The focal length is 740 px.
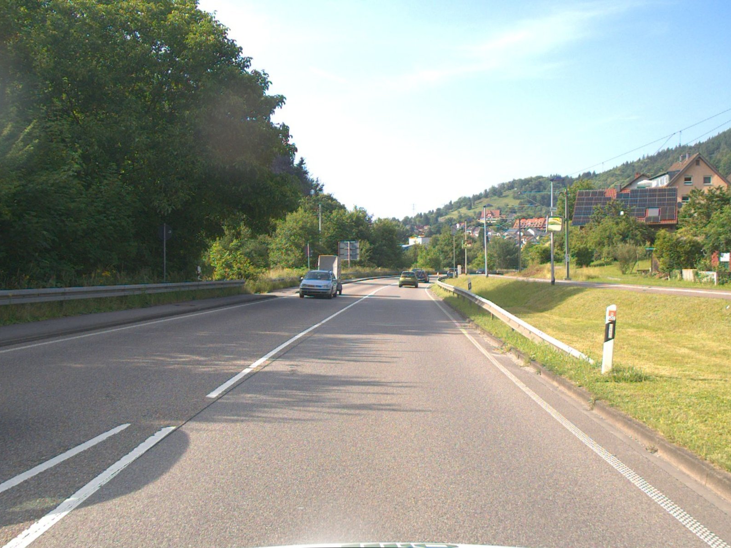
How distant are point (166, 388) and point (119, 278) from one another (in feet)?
50.6

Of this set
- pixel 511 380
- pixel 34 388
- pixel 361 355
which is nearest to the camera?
pixel 34 388

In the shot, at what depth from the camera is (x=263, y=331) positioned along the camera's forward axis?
18.4m

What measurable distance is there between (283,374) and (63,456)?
5.18 metres

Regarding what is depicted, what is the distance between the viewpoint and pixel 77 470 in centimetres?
558

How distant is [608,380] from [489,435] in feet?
10.3

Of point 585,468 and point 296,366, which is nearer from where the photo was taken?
point 585,468

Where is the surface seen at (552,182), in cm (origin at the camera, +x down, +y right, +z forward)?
(-391, 837, 3310)

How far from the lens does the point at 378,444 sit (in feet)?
22.1

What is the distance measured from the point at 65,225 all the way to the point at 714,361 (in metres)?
17.4

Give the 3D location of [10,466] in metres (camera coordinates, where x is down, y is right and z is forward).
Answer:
(1.41, -2.73, 5.65)

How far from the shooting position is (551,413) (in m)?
8.35

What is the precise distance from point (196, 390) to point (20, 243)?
40.8 ft

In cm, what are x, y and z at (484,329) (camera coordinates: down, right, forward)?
(140, 318, 1971)

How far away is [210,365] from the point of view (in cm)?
1185

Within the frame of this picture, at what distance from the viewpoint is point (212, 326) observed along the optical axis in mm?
19509

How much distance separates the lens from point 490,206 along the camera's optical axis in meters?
47.9

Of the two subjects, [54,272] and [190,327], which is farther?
[54,272]

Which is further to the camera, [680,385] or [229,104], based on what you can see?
[229,104]

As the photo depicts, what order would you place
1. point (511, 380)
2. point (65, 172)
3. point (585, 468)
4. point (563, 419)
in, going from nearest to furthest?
point (585, 468) → point (563, 419) → point (511, 380) → point (65, 172)

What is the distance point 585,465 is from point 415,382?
4.69 metres

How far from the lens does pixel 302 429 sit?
7310mm

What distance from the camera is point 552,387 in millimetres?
10455
